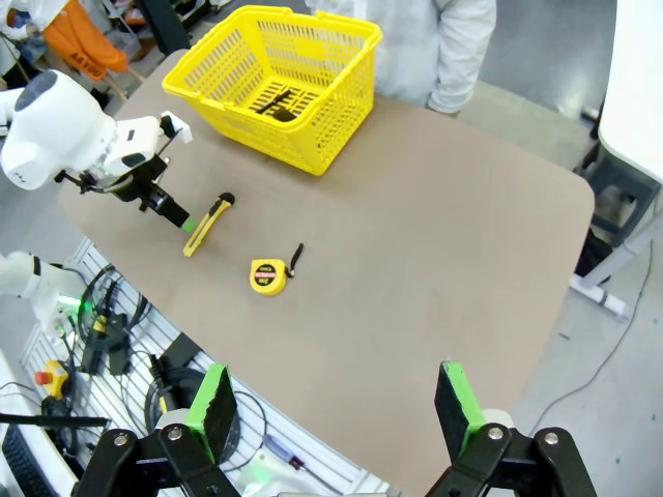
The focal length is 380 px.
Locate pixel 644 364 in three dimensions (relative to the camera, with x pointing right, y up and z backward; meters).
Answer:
(1.328, -0.456, -1.148)

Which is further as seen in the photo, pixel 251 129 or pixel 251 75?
pixel 251 75

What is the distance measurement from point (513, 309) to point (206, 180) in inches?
24.47

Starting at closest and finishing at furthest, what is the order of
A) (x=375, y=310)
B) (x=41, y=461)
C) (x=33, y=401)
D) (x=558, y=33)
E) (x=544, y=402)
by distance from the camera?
1. (x=375, y=310)
2. (x=41, y=461)
3. (x=33, y=401)
4. (x=544, y=402)
5. (x=558, y=33)

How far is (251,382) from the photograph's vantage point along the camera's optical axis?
568 mm

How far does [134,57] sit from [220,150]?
9.269 ft

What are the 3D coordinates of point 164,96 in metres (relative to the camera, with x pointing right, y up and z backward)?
(-0.459, 0.441, -0.896)

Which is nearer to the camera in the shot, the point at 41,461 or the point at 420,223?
the point at 420,223

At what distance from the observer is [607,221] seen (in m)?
1.262

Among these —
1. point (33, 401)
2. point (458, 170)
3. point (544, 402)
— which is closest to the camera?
point (458, 170)

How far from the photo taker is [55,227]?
2168mm

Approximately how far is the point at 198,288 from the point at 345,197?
31.0 cm

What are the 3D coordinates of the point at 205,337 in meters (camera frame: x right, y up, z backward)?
(-0.217, -0.137, -0.614)

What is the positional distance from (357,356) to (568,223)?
41.3 cm

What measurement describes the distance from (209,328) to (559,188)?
65.6 cm

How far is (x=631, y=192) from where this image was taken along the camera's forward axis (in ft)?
3.420

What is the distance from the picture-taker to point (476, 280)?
549 millimetres

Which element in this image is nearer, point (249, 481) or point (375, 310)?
point (375, 310)

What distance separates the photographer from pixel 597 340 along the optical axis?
124.9cm

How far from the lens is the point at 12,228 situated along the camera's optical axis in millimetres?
2336

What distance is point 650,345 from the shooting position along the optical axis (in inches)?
45.94

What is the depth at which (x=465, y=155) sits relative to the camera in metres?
0.627

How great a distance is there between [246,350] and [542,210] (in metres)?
0.545
